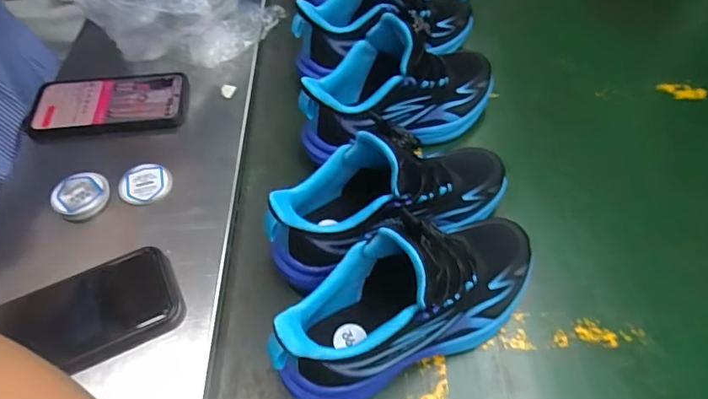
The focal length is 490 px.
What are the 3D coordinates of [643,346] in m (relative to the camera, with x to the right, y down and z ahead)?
(0.250, 0.127, 0.418)

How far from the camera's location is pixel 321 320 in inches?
15.50

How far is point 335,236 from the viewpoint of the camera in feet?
1.279

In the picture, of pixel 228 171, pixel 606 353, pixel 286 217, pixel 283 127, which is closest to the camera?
pixel 286 217

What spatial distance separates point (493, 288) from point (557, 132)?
253mm

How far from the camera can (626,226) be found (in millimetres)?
490

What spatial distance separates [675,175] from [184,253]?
0.521 metres

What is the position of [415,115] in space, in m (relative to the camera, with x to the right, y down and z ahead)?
(0.064, -0.087, 0.512)

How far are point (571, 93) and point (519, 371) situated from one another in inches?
14.33

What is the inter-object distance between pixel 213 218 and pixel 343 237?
15.0 cm

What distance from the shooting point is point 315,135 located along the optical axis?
50.0 cm

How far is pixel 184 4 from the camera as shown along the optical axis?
0.596 m

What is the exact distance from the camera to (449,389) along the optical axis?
1.301ft

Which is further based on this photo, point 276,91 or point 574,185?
point 276,91

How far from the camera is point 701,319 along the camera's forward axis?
434 millimetres

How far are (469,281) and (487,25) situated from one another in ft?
1.499

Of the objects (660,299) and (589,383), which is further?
(660,299)

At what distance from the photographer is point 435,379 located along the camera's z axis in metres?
0.401

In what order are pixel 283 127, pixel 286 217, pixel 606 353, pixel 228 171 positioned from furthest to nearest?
pixel 283 127 → pixel 228 171 → pixel 606 353 → pixel 286 217

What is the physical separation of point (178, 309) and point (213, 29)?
0.378 meters

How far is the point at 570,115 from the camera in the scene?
578 mm

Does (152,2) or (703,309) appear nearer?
(703,309)

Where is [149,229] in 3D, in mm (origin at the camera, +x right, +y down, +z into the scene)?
(-194, 29, 464)
